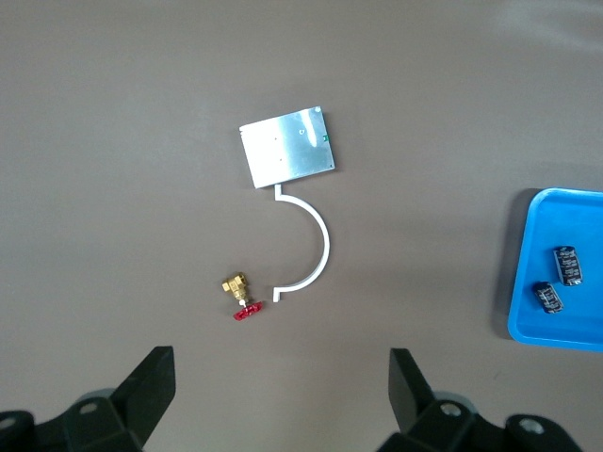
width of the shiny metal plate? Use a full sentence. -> The true width of the shiny metal plate is 5.1 inches.
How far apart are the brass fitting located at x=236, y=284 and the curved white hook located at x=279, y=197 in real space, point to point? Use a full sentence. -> The estimated distance from the curved white hook located at x=279, y=197 to the brass fitting located at x=236, y=284 is 6.5 inches.
